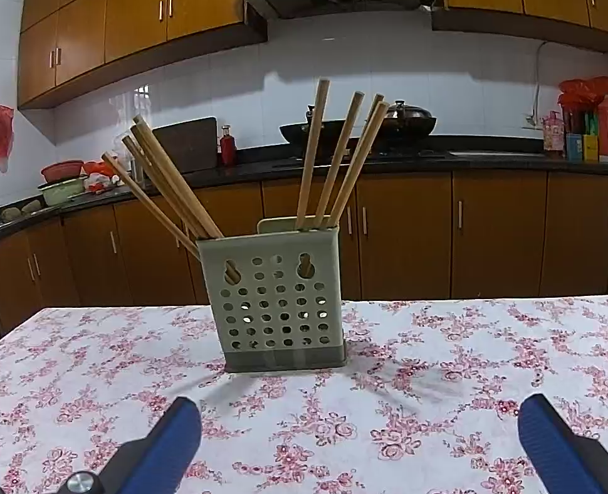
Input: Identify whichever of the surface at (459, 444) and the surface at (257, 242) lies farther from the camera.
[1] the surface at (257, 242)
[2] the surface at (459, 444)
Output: 1
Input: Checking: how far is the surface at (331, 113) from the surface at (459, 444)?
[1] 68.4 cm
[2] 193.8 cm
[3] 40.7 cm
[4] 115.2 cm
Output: 2
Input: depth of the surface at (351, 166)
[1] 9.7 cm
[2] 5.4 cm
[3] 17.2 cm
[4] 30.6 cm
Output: 4
